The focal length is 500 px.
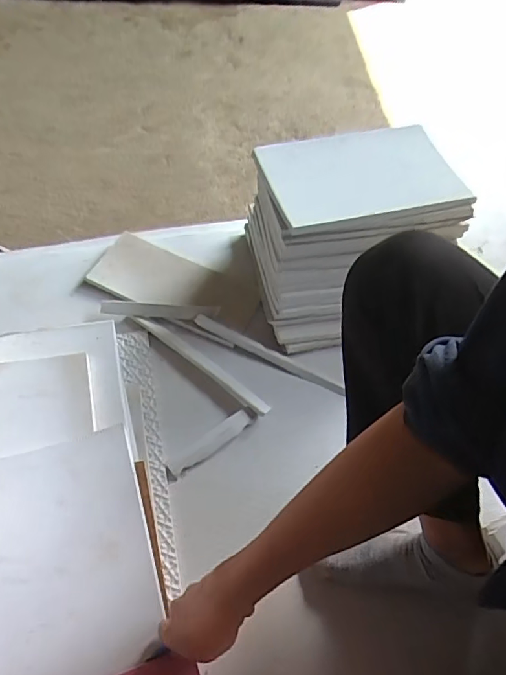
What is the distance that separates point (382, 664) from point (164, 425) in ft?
1.207

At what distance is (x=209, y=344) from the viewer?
29.19 inches

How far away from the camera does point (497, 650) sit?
0.508 m

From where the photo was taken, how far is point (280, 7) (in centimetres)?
166.5

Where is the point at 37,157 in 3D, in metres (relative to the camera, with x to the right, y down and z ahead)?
(-0.462, -0.385, 1.068)

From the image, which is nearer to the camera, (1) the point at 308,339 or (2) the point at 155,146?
(1) the point at 308,339

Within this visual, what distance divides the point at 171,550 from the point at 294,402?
0.245 meters

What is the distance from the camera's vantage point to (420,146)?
2.516 feet

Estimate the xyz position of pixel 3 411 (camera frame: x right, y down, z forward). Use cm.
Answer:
(-29.4, 8.6, 58.5)

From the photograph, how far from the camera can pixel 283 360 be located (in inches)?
28.71

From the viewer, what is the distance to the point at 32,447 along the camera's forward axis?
0.556m

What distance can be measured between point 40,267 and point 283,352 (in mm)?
407

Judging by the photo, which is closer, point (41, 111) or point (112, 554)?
point (112, 554)

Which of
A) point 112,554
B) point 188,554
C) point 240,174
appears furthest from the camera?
point 240,174

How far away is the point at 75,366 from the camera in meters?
0.635

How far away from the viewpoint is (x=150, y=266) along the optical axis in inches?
31.66

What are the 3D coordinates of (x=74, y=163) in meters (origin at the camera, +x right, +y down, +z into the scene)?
(-0.386, -0.376, 1.077)

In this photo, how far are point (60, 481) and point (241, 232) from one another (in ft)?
1.700

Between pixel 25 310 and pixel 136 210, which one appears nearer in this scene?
pixel 25 310

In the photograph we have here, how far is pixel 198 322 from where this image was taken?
74.8cm

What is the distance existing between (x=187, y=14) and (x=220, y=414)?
1.624 m

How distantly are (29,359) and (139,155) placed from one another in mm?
647

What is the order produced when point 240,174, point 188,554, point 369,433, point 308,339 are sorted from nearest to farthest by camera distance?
point 369,433
point 188,554
point 308,339
point 240,174
